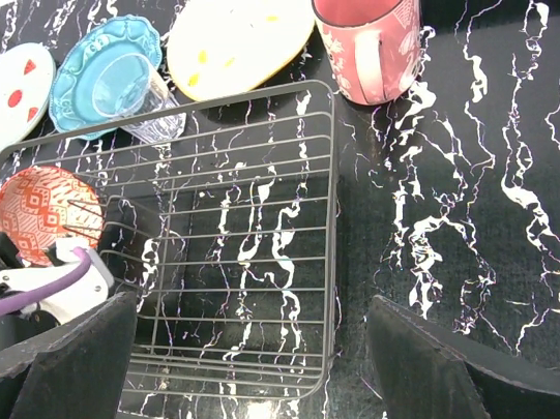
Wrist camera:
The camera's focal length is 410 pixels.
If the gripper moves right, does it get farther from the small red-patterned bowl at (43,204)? yes
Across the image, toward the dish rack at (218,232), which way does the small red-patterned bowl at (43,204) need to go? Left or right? right
